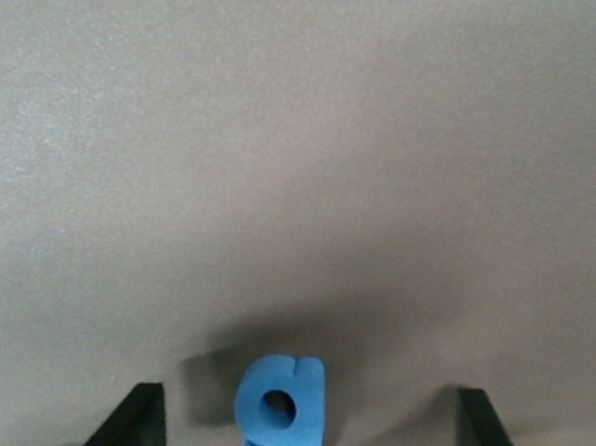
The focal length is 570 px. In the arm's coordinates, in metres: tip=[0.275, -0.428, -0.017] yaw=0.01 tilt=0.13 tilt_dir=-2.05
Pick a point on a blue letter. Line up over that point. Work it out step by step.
Blue letter: at (281, 391)
Going straight down, the gripper lands at: (310, 420)
Gap right in the image ≈ -0.007 m
Gap up in the image ≈ 0.015 m
Image right, in the arm's axes = (cos(yaw), sin(yaw)) = (cos(0.01), sin(0.01)) = (1.000, 0.010)
Image up, in the arm's axes = (-sin(yaw), cos(yaw)) = (-0.010, 1.000)
Move = gap right × image right + gap up × image up = -0.007 × (1.000, 0.010) + 0.015 × (-0.010, 1.000) = (-0.007, 0.015) m
New position = tip + move = (0.275, -0.428) + (-0.007, 0.015) = (0.268, -0.413) m
Distance to move = √((-0.007)² + 0.015²) = 0.017 m
Lined up to begin with (within 0.02 m)? 0.017 < 0.02, so yes
